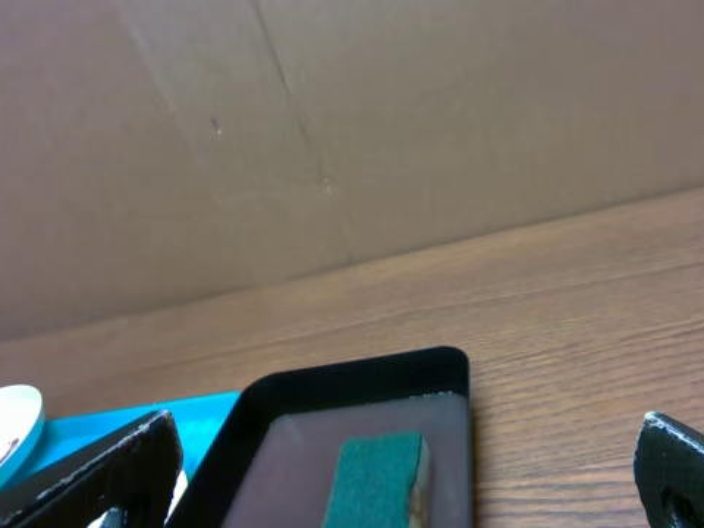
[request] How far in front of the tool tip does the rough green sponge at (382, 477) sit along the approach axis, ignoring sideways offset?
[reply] About 5.2 inches.
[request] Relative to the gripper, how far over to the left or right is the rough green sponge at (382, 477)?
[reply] 0.6 inches to the left.
